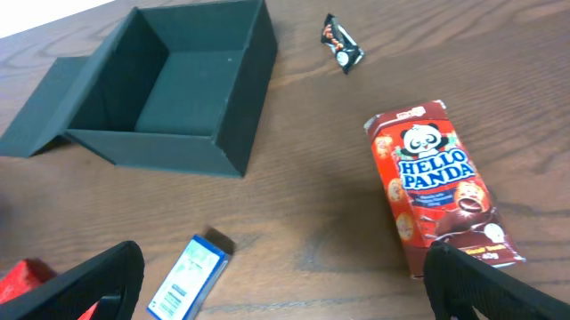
Operator: Tell me the sideways distance I'd have to cover to line up with the Hello Panda box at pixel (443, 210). In cm, please. Answer in JSON. Positive means right.
Robot: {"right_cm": 12.2}
Operator: Would a 6 cm advance of the TCP along its approach vector fall short of the Hello Panda box? Answer in JSON.
Robot: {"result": true}
